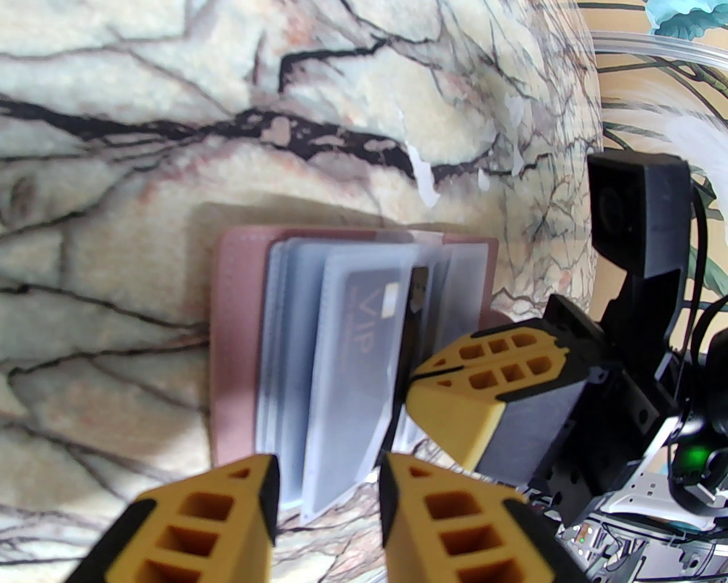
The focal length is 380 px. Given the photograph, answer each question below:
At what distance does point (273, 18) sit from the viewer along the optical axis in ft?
0.295

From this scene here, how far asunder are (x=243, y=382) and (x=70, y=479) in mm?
61

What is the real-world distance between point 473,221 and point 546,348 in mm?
80

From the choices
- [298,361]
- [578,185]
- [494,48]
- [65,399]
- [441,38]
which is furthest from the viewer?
[578,185]

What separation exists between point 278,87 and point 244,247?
47 mm

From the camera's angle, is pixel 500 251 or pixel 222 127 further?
pixel 500 251

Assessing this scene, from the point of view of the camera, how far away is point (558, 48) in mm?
286

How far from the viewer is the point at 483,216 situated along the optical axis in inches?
7.51

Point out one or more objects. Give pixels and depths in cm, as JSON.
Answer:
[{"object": "black credit card", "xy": [364, 329], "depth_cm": 11.5}]

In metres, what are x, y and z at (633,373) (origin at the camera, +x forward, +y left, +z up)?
(0.110, -0.122, -0.038)

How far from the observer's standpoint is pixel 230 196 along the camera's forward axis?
9.5cm

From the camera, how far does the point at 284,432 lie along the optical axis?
0.106 meters

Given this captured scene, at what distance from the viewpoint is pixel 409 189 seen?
0.472 ft

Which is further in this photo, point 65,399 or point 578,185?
point 578,185

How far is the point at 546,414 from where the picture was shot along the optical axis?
11.1 cm

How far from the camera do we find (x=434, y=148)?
0.495ft

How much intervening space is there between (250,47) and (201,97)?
0.071 feet

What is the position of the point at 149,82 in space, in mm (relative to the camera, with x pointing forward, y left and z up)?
(73, 43, 47)
